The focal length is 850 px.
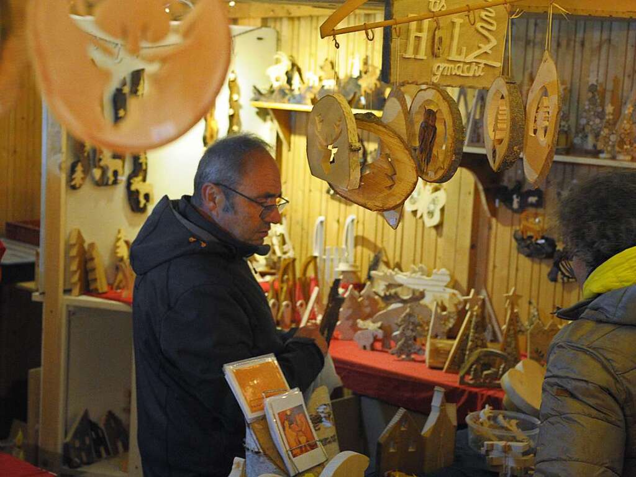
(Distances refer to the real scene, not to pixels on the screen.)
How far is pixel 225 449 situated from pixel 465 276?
6.31ft

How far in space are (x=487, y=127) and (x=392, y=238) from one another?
2220 millimetres

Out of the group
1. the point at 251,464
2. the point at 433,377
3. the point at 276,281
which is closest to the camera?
the point at 251,464

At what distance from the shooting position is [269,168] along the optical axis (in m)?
2.54

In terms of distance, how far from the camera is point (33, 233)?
557cm

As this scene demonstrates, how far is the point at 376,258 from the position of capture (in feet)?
13.8

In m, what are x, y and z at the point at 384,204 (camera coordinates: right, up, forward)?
(0.16, 0.08, 2.04)

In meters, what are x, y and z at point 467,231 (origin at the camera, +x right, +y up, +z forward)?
(0.70, 0.03, 3.94)

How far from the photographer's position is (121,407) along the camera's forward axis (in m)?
4.27

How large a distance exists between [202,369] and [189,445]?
0.25 metres

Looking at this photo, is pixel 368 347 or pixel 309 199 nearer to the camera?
pixel 368 347

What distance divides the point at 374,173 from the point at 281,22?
2718 millimetres

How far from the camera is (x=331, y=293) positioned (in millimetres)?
3471

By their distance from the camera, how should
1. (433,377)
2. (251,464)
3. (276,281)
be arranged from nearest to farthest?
(251,464) < (433,377) < (276,281)

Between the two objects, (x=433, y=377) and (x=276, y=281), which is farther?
(x=276, y=281)

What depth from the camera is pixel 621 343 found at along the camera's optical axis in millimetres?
1665

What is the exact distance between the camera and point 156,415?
242 centimetres

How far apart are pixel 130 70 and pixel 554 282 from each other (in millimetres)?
2845

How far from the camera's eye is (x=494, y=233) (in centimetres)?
388

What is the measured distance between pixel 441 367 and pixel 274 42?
2016 millimetres

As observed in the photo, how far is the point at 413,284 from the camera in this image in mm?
3969

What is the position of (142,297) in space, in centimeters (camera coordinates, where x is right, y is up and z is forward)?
(-52, -17, 249)
